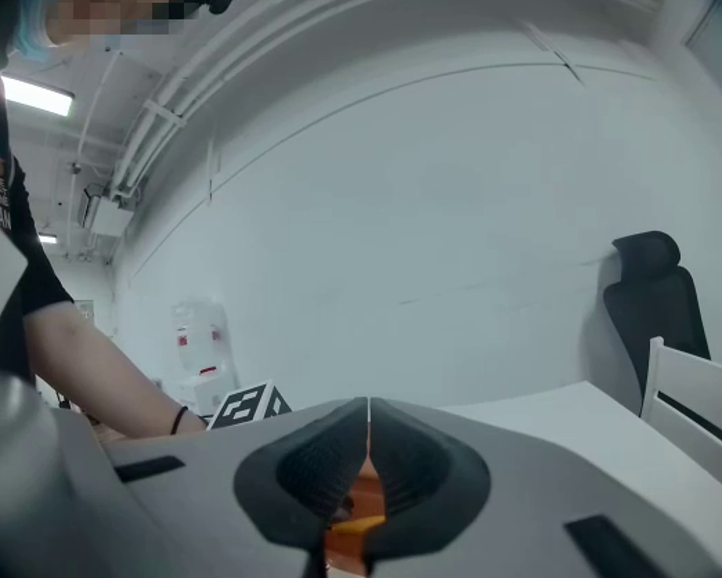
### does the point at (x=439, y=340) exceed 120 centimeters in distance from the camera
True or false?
False

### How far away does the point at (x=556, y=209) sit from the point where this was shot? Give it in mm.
572 millimeters

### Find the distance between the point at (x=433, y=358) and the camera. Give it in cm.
74.1 centimeters

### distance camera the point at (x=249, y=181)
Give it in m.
1.161 meters

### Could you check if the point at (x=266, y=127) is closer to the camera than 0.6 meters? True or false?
False

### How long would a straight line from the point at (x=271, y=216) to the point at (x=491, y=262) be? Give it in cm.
107.6 centimeters

